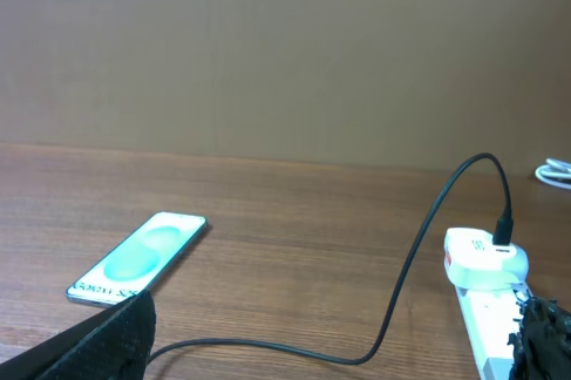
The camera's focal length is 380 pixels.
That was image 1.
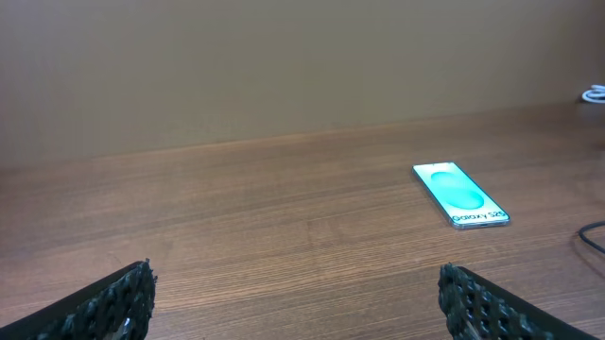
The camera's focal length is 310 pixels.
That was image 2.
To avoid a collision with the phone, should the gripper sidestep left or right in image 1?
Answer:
Right.
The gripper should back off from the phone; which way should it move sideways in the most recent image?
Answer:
Left.
